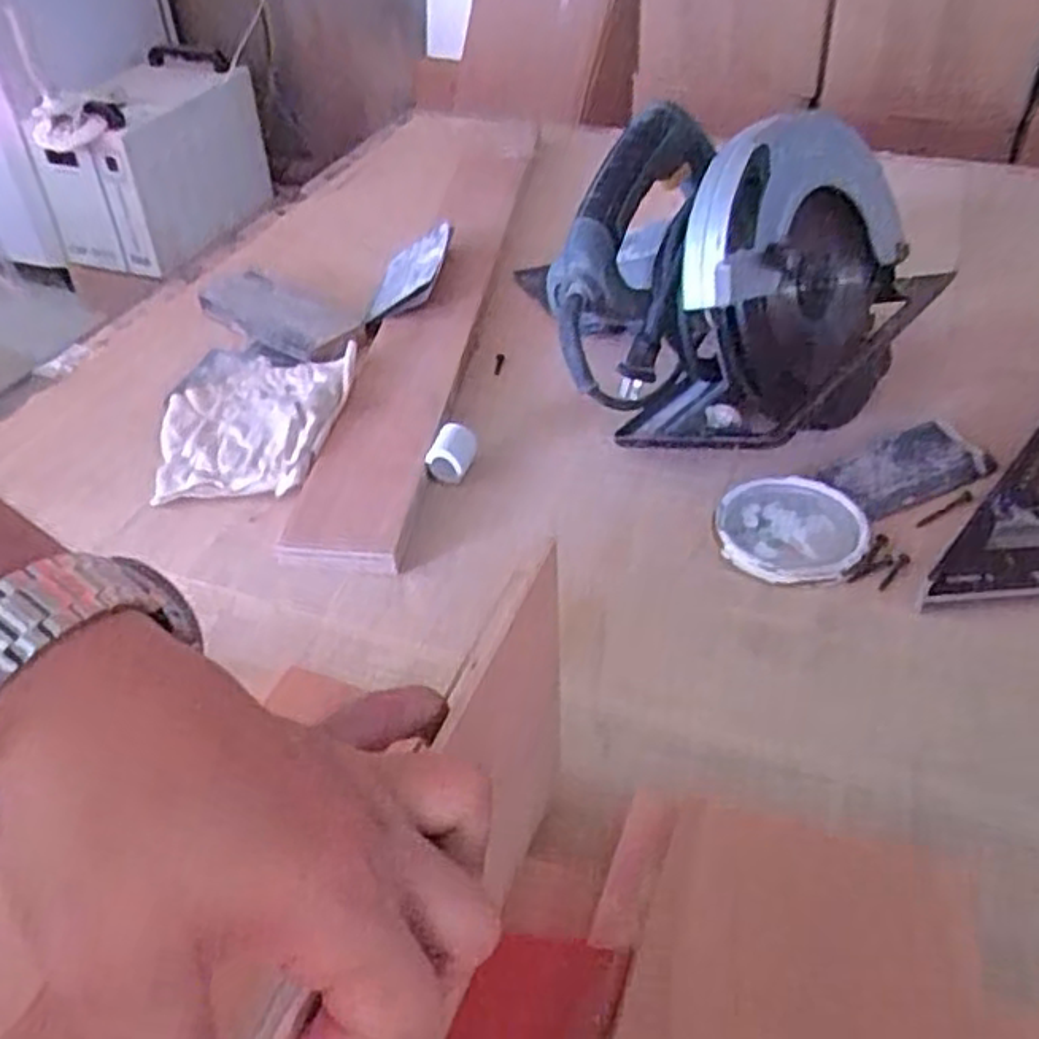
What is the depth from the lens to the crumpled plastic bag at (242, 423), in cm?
72.7
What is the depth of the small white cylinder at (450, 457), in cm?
67.6
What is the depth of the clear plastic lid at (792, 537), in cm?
60.7
